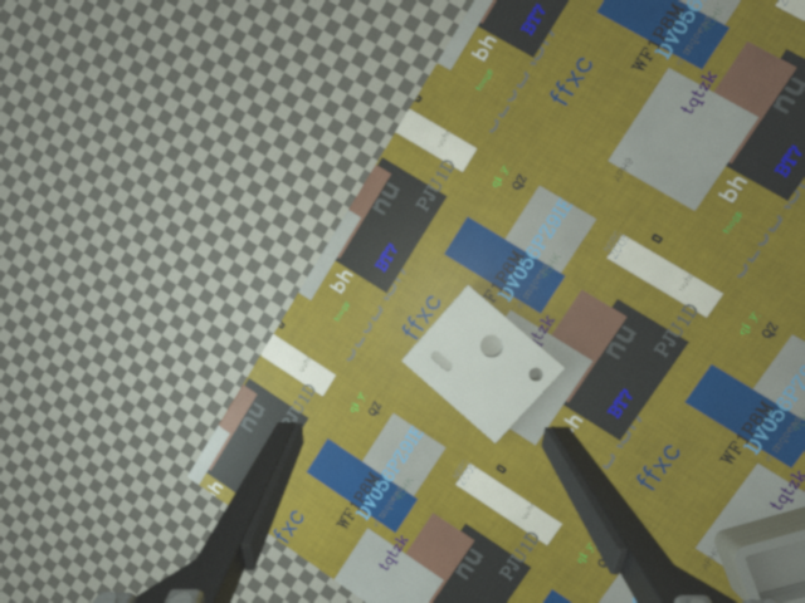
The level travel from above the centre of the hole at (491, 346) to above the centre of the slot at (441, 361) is 42 mm.
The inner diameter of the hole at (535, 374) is 11 mm.
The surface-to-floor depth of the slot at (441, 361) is 3 mm.
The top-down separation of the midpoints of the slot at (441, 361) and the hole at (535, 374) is 75 mm.
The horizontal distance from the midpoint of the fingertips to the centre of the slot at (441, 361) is 12 mm.
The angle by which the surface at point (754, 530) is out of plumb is 0 degrees.
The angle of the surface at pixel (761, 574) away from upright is 90 degrees.
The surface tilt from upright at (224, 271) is 90 degrees.
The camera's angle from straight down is 5 degrees.
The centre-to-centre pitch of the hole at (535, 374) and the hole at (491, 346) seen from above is 41 mm.
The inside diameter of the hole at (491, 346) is 19 mm.
